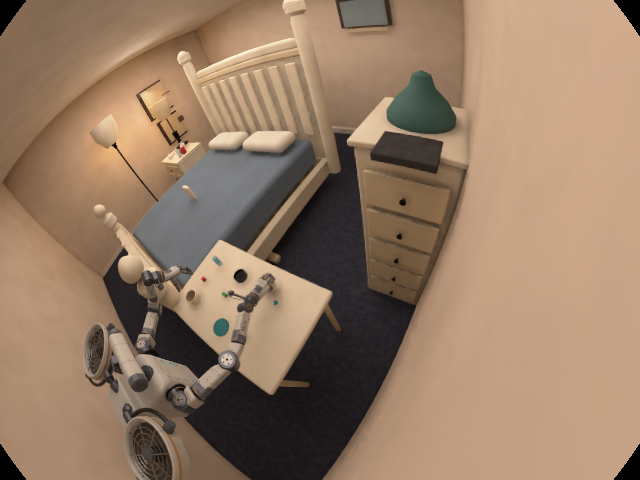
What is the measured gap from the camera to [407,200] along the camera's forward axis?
0.904 m

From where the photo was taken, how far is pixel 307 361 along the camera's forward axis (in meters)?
1.635

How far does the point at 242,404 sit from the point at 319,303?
127.8cm

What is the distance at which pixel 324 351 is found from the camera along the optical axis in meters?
1.660

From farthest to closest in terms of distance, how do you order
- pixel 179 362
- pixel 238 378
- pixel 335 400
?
pixel 179 362 > pixel 238 378 > pixel 335 400

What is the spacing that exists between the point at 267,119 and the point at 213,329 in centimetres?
237.6

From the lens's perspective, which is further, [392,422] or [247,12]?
[247,12]

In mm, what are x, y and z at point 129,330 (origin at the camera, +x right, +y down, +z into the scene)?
(-2512, 1194, 2104)

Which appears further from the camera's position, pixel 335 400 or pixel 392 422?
pixel 335 400

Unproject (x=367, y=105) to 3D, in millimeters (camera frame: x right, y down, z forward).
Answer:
(714, -2021, 2974)

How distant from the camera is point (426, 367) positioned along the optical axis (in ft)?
1.056

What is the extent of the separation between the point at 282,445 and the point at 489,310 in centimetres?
190.4

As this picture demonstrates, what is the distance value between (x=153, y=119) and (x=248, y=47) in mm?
2122

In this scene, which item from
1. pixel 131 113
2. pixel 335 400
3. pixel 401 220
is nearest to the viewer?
pixel 401 220

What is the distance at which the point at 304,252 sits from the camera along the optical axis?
2.273 meters

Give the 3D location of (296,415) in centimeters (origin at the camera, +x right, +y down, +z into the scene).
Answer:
(-17.9, 133.8, 137.8)

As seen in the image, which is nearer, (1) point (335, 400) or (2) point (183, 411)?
(2) point (183, 411)

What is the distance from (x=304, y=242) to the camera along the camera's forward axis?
7.701 feet

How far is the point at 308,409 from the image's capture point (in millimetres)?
1396

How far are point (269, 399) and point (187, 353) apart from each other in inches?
39.32

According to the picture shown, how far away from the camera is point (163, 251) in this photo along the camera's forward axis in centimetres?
179.2

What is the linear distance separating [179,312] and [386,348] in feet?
4.959

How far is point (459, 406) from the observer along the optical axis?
0.403 feet
